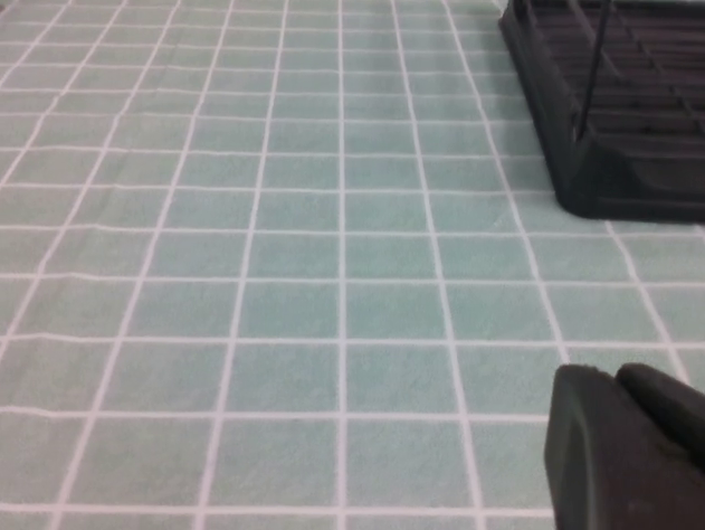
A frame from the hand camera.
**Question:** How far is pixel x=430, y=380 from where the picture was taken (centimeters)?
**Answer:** 29.9 centimeters

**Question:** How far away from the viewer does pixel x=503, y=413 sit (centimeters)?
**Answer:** 28.5 centimeters

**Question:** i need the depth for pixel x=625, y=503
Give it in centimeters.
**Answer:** 7.3 centimeters

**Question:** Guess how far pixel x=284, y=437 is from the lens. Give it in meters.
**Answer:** 0.276 meters

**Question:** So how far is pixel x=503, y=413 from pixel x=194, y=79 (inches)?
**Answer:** 15.4 inches

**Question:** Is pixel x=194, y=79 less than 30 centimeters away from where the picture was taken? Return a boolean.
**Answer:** false

